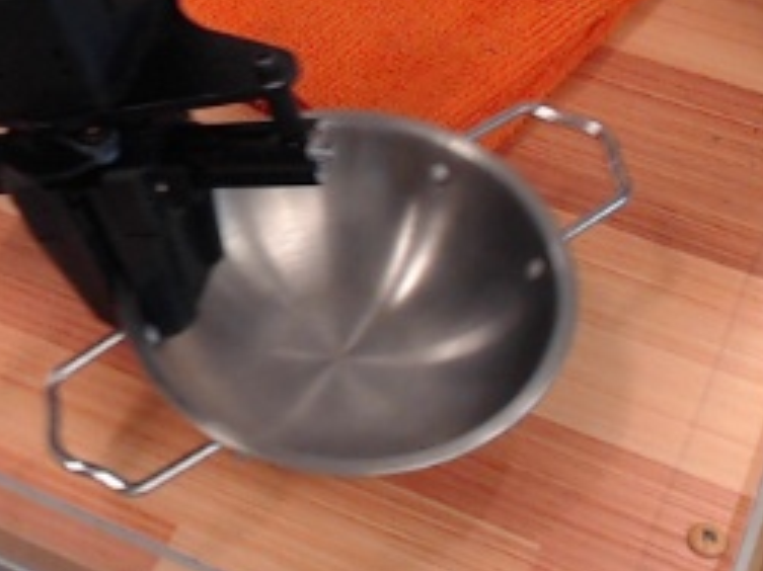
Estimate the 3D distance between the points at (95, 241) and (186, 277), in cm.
2.4
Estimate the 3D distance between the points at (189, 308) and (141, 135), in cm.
4.6
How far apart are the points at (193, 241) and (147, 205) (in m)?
0.035
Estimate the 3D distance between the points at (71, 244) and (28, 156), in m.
0.022
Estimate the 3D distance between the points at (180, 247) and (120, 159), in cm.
2.5
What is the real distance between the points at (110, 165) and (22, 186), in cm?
2.2
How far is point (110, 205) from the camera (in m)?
0.395
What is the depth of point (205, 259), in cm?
42.7
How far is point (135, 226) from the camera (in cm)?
39.7
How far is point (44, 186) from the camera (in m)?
0.399
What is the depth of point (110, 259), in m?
0.422
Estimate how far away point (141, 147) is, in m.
0.391
